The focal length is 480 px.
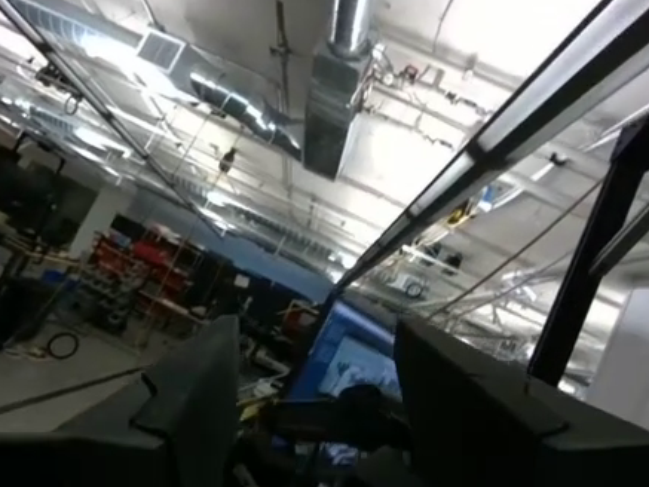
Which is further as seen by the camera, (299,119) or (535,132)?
(299,119)

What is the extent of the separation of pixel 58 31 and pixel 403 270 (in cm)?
380.4

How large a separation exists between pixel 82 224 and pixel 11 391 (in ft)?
7.705

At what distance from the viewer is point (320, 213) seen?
17.384ft

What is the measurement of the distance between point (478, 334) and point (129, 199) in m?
4.005

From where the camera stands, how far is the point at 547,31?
227.1 centimetres

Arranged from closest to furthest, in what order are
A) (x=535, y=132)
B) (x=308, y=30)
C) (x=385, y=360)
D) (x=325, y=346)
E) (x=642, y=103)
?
(x=325, y=346) → (x=385, y=360) → (x=535, y=132) → (x=642, y=103) → (x=308, y=30)

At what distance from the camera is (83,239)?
4.990 metres

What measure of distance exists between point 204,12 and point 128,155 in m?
2.416

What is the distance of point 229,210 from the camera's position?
5.353m

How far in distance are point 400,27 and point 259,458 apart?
2.674m

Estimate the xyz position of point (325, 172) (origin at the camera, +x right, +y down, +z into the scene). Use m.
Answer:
(0.000, -0.586, 4.049)

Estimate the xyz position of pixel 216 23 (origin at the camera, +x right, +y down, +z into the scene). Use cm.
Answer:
(-75.3, -152.1, 327.4)

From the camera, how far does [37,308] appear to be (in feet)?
13.010

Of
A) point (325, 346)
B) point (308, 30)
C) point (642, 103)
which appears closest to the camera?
point (325, 346)

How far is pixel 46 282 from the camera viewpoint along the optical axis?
4120 mm

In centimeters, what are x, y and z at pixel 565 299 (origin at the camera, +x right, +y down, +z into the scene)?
(32.5, 7.6, 68.8)

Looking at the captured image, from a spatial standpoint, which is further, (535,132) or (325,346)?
(535,132)

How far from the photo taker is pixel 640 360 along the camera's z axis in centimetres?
353.9

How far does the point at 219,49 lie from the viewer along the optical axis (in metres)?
3.577

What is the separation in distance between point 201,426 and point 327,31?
274.3 centimetres

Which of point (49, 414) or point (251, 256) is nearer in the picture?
point (49, 414)

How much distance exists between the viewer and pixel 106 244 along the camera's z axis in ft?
16.640
